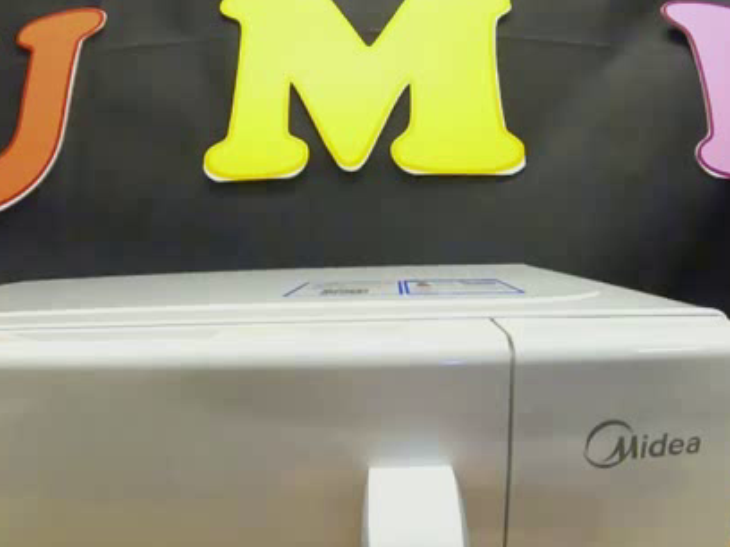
Report the depth value at the point at (299, 408). (in cm) Format: JSON
Answer: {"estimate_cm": 11.6}
camera to the point at (562, 479) longer than camera to the point at (695, 102)? Format: JSON
Answer: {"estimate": false}
Distance of the point at (294, 15) from the lens in cm? Format: JSON
Answer: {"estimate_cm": 58.7}
